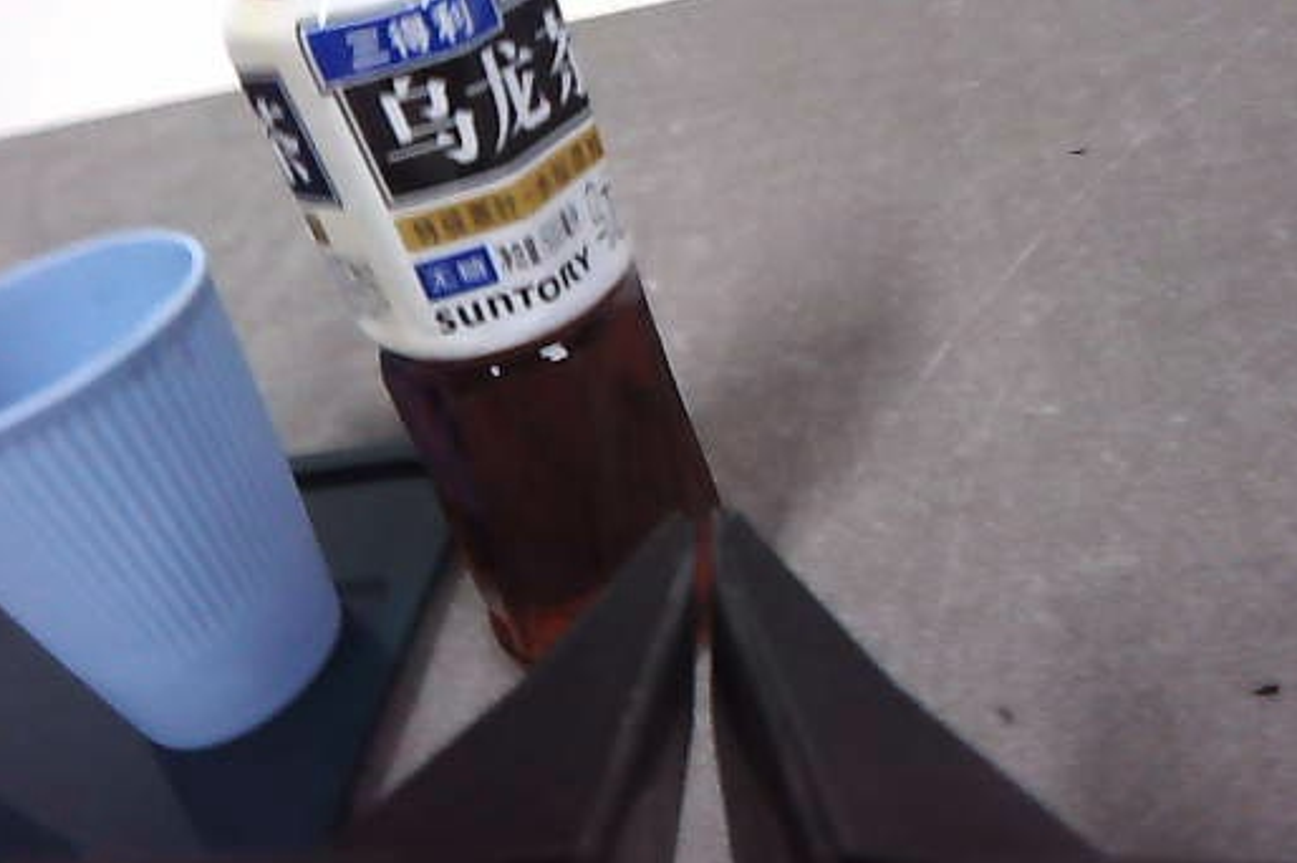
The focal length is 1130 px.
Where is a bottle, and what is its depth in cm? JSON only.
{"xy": [399, 34], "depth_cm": 18.4}
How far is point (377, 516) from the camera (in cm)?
34.2
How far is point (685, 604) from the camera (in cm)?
10.2
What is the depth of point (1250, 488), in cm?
27.5
